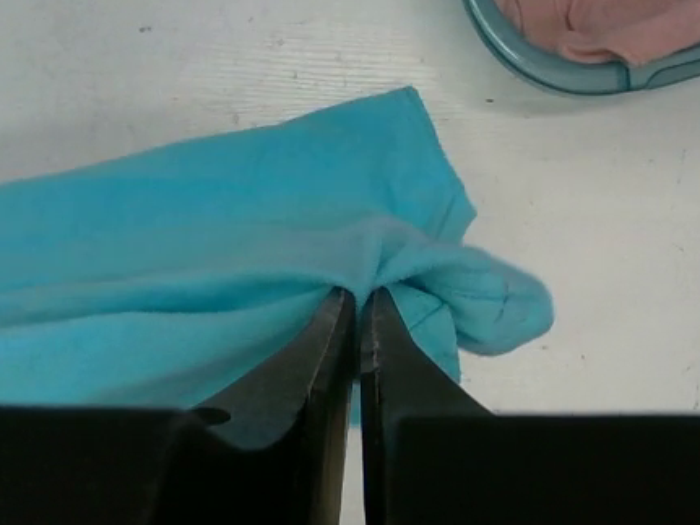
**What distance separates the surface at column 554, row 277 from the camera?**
439 mm

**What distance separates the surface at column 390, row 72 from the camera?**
412 mm

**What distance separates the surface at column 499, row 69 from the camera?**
414 mm

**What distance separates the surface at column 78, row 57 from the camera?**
403 mm

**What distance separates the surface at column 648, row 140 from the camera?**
426 mm

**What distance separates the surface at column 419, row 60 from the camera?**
412 mm

